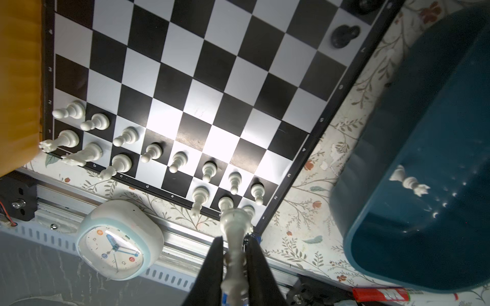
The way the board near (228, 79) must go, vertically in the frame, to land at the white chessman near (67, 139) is down.
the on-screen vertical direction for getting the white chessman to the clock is down
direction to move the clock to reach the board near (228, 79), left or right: right
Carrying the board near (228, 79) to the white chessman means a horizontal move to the left in the frame.
